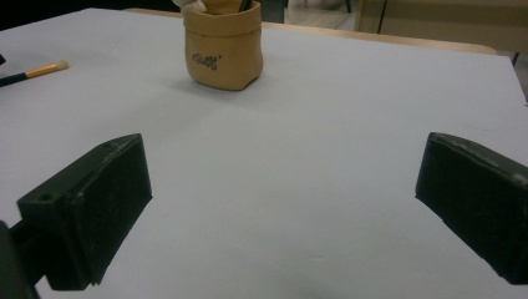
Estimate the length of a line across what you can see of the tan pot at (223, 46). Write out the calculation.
True size ~ 7.6 cm
Opposite edges: (186, 45), (259, 45)
Size in pixels = 259 - 186 = 73 px
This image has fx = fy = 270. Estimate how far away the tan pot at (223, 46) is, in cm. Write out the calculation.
Depth = focal length * true size / size in pixels = 270 * 7.6 / 73 = 28.1 cm
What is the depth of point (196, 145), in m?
0.22
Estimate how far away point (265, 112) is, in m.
0.26
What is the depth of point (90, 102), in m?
0.29
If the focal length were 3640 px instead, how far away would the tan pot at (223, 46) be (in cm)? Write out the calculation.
Depth = focal length * true size / size in pixels = 3640 * 7.6 / 73 = 379.0 cm
